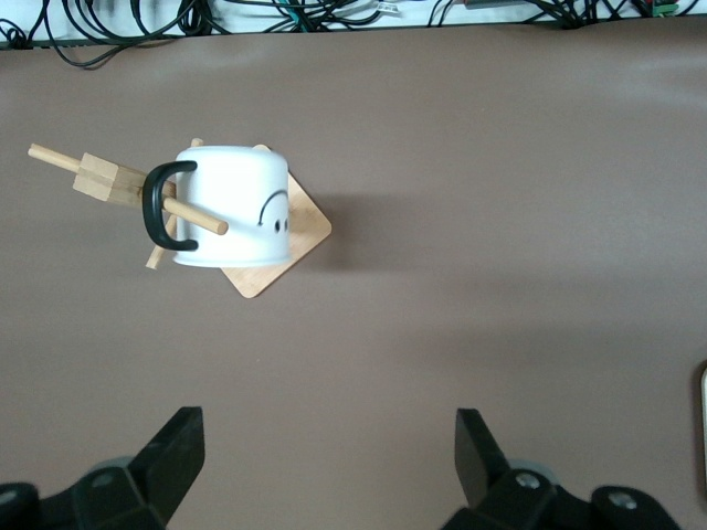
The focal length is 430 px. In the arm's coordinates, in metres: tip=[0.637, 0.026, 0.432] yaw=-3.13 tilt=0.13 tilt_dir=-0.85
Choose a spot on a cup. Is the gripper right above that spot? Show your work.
Cup: at (239, 211)
Going straight down, the gripper lands at: (376, 316)
Gap right in the image ~ -0.086 m
Gap up in the image ~ 0.106 m
Image right, in the arm's axes = (cos(yaw), sin(yaw)) = (cos(-3.13), sin(-3.13)) = (-1.000, -0.012)
Image up, in the arm's axes = (-sin(yaw), cos(yaw)) = (0.012, -1.000)
Move = gap right * image right + gap up * image up = -0.086 * (-1.000, -0.012) + 0.106 * (0.012, -1.000) = (0.087, -0.105) m
Target = tip + move = (0.637, 0.026) + (0.087, -0.105) = (0.724, -0.079) m
Distance to move = sqrt(0.087**2 + (-0.105)**2) = 0.136 m
Lined up (within 0.02 m)? 0.136 >= 0.02, so no
